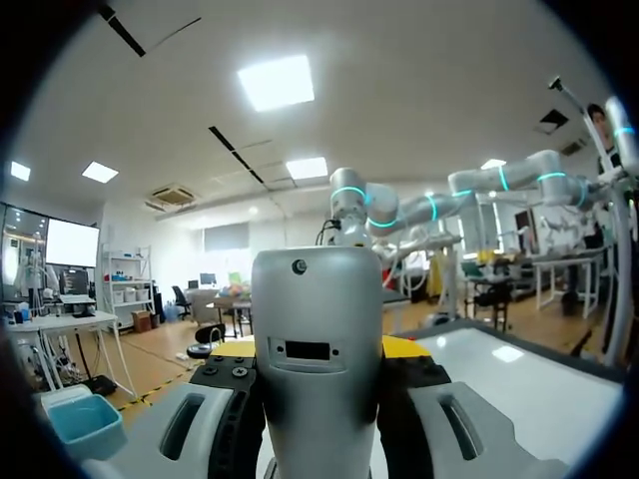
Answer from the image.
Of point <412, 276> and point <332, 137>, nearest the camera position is point <332, 137>.
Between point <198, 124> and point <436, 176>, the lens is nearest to point <198, 124>.
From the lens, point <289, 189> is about 3.91 m away.
